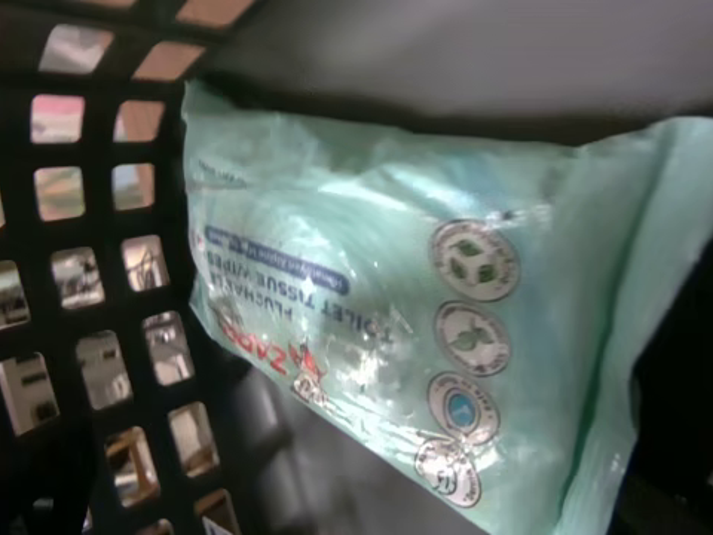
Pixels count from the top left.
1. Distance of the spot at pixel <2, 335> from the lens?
5.4 inches
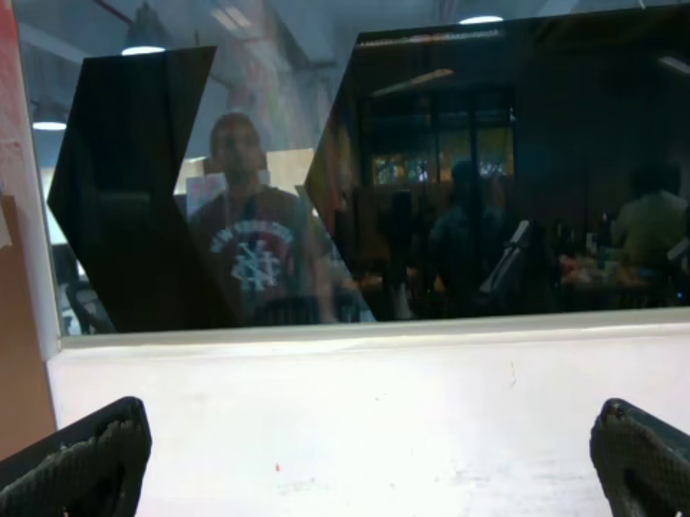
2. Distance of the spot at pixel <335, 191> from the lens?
27.6 inches
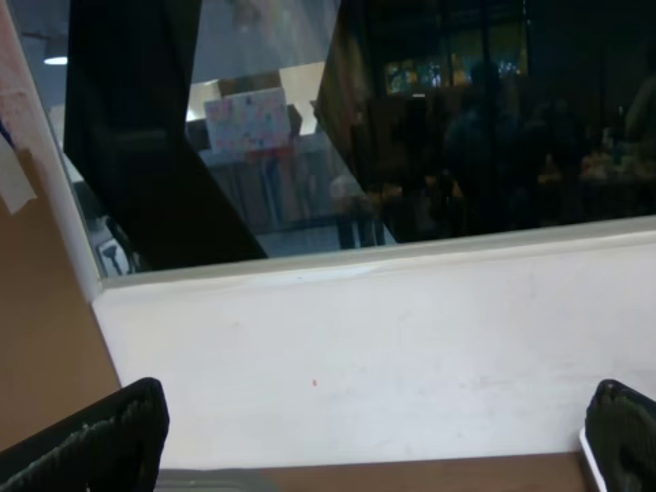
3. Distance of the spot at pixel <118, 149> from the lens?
28.7 inches
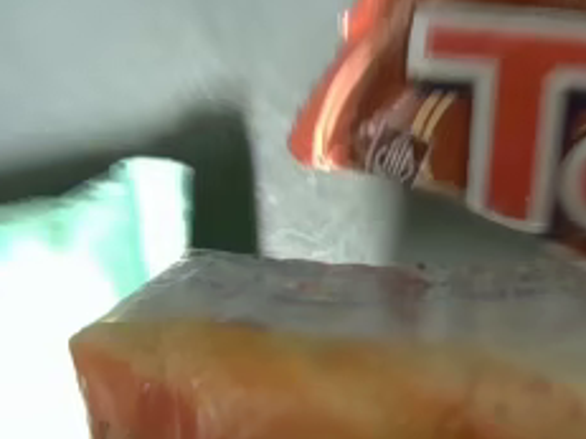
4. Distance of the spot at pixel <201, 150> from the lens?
5.8 inches
